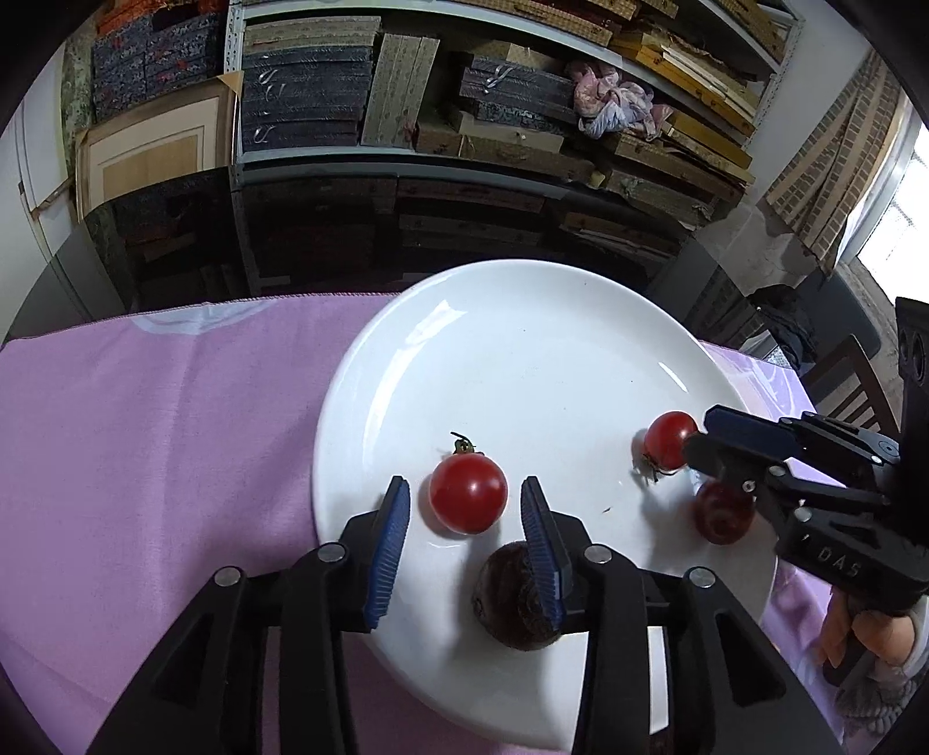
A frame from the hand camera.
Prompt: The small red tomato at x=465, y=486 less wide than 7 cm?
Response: yes

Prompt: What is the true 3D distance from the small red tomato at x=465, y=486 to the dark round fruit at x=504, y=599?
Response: ~4.3 cm

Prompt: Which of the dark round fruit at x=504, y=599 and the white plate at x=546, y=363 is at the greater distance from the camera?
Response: It's the white plate.

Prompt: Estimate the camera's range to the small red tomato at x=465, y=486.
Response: Roughly 12.3 cm from the viewpoint.

